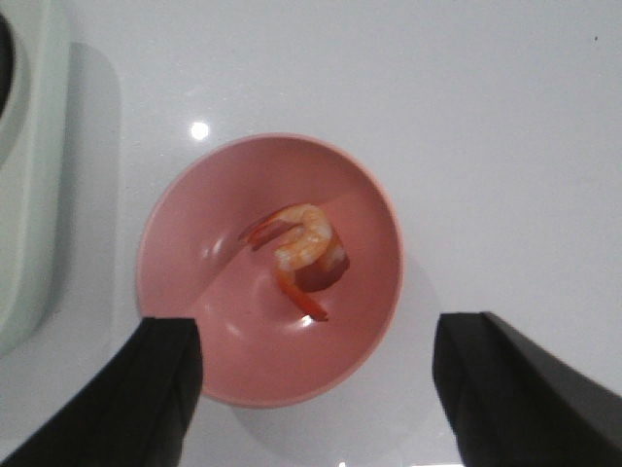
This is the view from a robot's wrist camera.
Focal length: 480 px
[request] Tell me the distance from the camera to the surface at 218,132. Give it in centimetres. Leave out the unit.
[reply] 32.7
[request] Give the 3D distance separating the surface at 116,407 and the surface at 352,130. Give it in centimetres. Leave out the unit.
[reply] 26.3
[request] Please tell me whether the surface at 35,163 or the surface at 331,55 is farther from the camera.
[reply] surface at 331,55
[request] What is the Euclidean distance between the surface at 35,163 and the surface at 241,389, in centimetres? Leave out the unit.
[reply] 17.6
